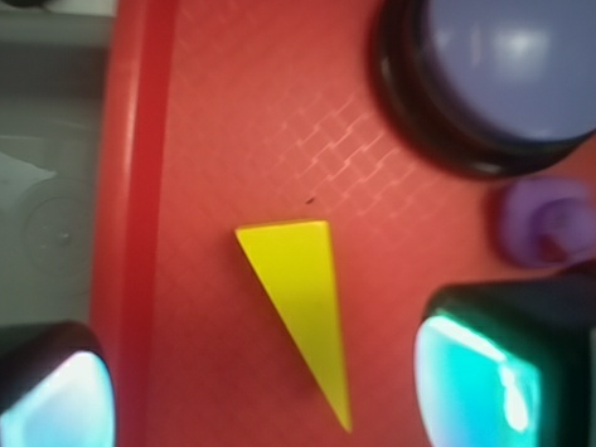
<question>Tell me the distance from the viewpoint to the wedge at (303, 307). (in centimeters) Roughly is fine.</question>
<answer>12 cm.</answer>
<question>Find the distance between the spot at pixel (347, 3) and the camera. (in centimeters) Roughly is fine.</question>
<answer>About 15 cm.</answer>
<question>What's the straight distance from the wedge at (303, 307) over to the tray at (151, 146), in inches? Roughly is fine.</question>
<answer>Best guess: 3 in.</answer>
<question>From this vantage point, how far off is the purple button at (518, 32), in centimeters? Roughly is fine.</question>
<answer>Maybe 12 cm.</answer>
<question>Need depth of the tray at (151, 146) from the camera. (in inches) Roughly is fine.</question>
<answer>It's 5 in away.</answer>
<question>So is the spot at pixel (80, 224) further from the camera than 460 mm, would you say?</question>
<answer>no</answer>
